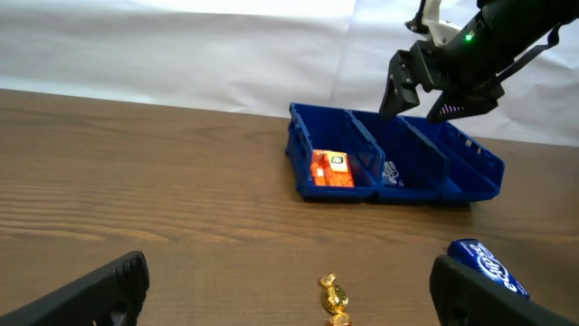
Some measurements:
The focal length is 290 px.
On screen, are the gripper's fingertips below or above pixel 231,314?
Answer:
Above.
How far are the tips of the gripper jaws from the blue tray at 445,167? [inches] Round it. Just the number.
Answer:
15
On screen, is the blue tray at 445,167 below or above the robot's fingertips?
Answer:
Above.
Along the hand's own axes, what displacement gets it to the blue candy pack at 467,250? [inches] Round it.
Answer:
right: 8 / down: 6 / forward: 8
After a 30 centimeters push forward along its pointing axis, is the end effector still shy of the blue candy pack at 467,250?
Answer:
No.
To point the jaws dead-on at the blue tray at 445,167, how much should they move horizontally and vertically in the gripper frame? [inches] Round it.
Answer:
right: 8 / down: 4
